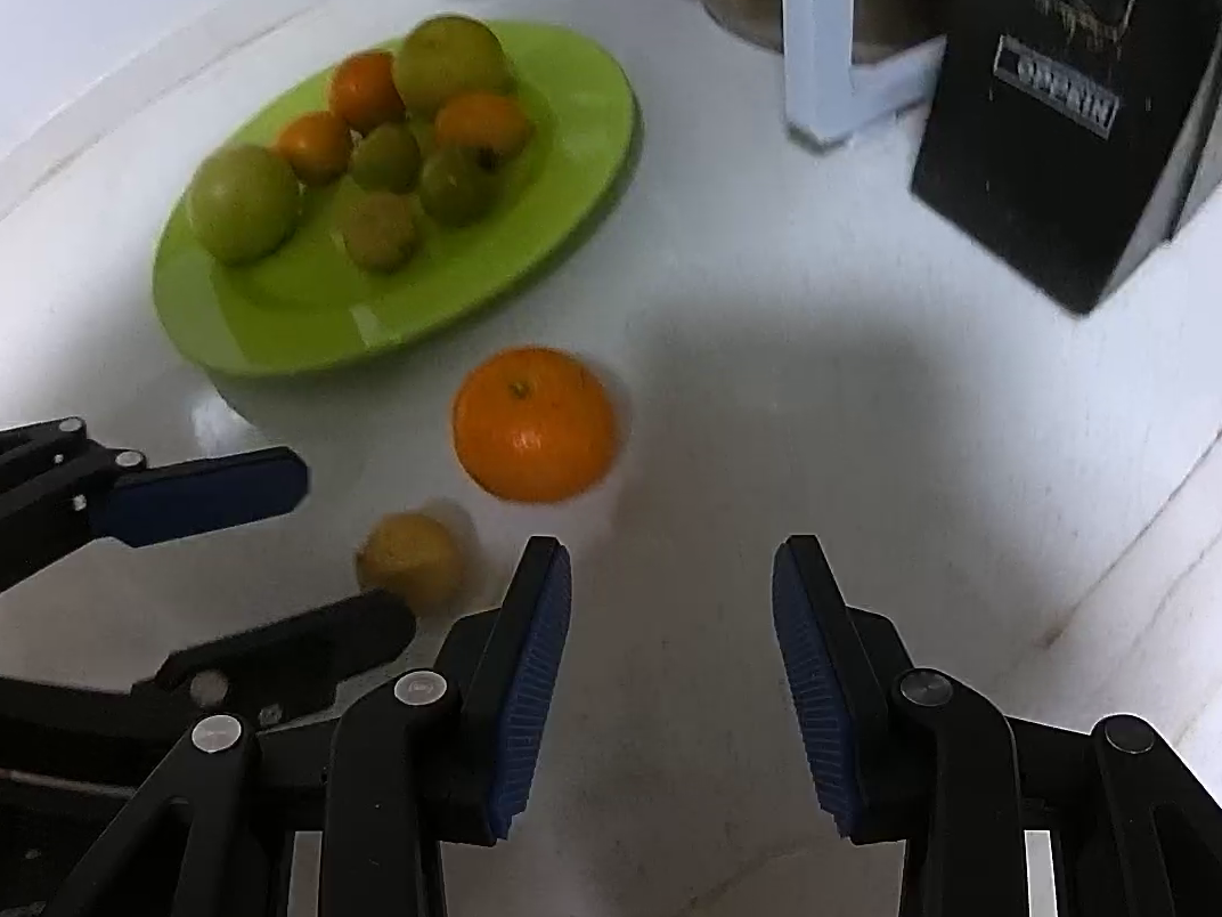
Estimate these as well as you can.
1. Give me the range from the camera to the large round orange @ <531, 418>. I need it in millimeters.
164 millimeters or so.
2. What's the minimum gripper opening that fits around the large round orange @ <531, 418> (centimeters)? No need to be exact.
I'd put it at 4 centimeters.
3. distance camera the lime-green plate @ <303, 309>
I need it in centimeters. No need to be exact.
It's about 23 centimeters away.
